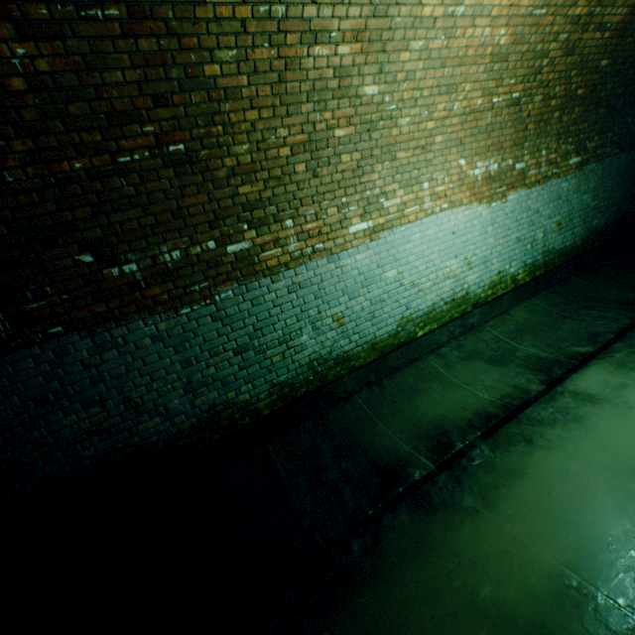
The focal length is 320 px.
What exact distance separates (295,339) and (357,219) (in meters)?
1.75

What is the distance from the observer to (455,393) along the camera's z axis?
4051 mm

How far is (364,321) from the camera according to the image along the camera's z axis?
14.3 ft

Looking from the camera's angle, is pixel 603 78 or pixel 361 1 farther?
pixel 603 78

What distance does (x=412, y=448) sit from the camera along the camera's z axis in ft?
11.2

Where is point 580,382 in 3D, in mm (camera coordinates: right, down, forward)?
(3184, 786, 3838)

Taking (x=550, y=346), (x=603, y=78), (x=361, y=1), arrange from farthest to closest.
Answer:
(x=603, y=78) → (x=550, y=346) → (x=361, y=1)

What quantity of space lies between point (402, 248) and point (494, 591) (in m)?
3.69

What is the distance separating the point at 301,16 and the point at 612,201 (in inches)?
298

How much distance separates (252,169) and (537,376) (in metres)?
4.19

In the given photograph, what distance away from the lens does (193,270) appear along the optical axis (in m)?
3.35

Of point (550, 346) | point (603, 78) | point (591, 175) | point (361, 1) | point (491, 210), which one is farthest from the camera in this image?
point (591, 175)

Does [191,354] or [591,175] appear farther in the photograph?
[591,175]

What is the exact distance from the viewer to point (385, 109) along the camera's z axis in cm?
382

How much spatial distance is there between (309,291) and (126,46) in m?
2.67

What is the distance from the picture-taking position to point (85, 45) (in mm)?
2256

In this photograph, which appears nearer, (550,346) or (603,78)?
(550,346)

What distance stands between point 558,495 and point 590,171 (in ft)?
21.9

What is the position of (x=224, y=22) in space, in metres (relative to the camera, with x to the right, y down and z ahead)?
(-0.74, -2.37, 2.54)

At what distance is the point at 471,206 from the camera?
16.4 ft

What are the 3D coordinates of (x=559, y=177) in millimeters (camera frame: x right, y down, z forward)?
(4468, -2596, 5871)

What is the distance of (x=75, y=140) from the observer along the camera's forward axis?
257cm

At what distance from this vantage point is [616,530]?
225 centimetres
